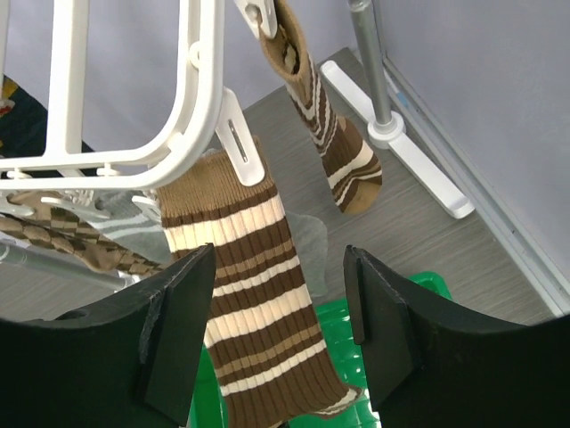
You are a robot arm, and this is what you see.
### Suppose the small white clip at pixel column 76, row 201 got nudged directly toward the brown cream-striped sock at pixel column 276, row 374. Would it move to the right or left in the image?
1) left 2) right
2)

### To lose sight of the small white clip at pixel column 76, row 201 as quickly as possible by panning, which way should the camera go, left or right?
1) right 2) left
1)

